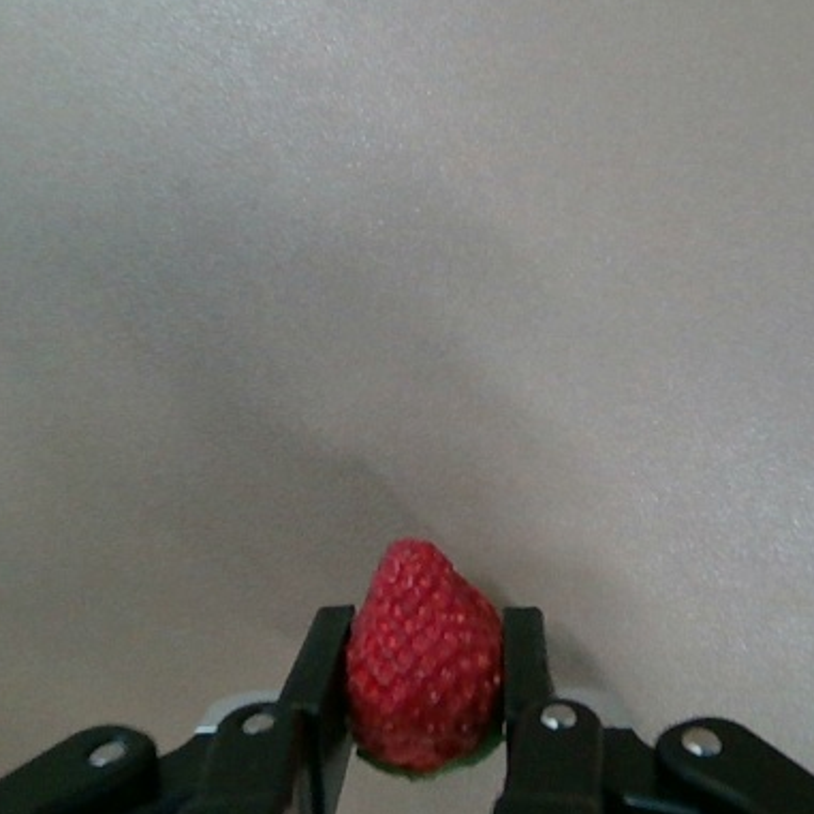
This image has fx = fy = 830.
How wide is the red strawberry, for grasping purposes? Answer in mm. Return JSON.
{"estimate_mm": 26}
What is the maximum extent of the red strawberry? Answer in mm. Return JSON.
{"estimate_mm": 38}
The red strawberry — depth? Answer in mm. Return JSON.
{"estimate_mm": 137}
